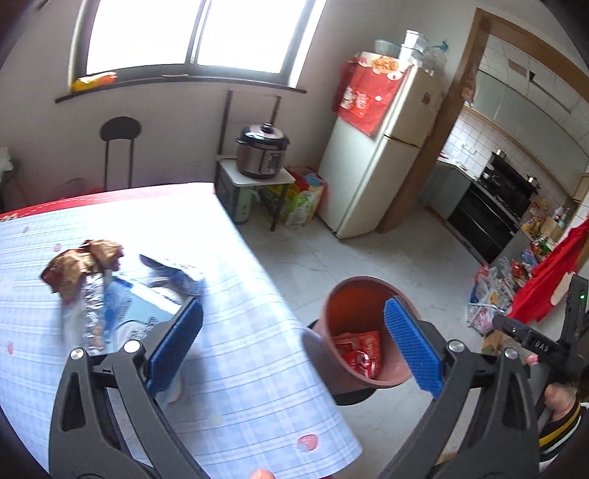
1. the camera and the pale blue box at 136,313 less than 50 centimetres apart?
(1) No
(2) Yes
2
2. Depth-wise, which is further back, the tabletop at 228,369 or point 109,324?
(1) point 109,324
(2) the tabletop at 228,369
2
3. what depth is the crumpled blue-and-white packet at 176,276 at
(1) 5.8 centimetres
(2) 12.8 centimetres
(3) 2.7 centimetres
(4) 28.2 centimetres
4
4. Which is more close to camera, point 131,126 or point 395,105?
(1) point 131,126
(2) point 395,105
1
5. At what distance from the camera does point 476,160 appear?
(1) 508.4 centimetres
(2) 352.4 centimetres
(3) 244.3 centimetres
3
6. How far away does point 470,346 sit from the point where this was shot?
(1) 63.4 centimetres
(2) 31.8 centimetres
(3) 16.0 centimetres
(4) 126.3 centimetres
4
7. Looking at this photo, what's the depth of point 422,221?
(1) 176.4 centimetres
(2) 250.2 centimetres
2
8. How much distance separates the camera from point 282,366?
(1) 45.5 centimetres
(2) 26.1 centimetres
2
